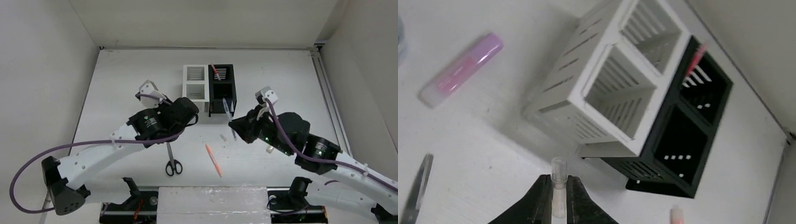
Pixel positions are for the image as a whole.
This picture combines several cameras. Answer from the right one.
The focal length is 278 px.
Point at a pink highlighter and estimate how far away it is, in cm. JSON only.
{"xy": [462, 68], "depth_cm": 32.7}
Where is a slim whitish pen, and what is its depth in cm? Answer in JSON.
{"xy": [557, 171], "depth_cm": 14.1}
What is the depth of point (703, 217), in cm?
56.7
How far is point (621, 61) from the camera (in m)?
0.311
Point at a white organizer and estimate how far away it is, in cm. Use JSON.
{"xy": [615, 92], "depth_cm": 37.4}
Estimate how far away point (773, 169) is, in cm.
71.8
